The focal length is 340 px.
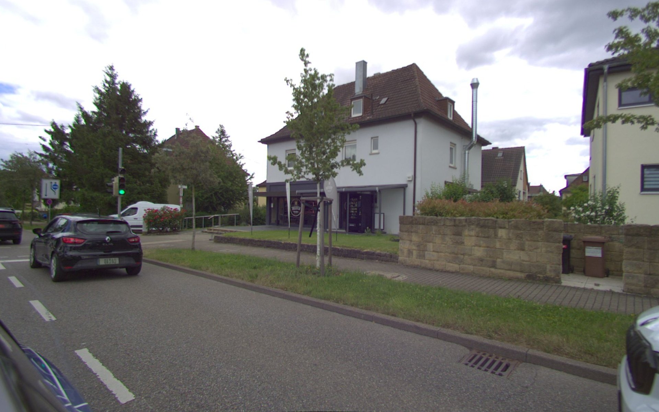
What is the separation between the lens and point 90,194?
29.6 meters

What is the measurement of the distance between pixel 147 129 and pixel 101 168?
225 inches

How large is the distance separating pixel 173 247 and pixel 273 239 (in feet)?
14.4

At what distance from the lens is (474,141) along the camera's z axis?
21357mm

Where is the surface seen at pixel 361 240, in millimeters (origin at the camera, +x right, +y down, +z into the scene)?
(1458, 1365, 13428)

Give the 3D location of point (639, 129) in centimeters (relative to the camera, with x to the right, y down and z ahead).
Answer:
(1136, -265, 1233)

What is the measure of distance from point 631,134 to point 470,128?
41.2 feet

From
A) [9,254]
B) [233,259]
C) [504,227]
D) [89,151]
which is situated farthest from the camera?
[89,151]

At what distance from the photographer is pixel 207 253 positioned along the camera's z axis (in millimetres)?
11985

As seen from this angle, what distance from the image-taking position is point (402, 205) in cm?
1850

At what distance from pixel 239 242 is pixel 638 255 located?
12.7 meters

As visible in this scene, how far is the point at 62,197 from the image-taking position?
107 feet

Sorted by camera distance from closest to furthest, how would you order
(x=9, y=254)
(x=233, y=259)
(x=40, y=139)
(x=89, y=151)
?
(x=233, y=259)
(x=9, y=254)
(x=89, y=151)
(x=40, y=139)

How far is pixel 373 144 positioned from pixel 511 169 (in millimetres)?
27077

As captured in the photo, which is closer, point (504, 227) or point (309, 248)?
point (504, 227)

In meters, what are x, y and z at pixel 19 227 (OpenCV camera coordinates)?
(-13.55, 0.99, 15.21)

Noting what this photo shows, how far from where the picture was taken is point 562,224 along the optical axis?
23.1 feet

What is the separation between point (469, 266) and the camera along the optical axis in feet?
27.2

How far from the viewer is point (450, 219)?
340 inches

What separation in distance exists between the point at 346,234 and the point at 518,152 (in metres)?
32.9

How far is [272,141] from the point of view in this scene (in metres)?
25.5

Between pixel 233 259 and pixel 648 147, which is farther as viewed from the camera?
pixel 648 147

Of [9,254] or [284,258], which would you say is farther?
[9,254]
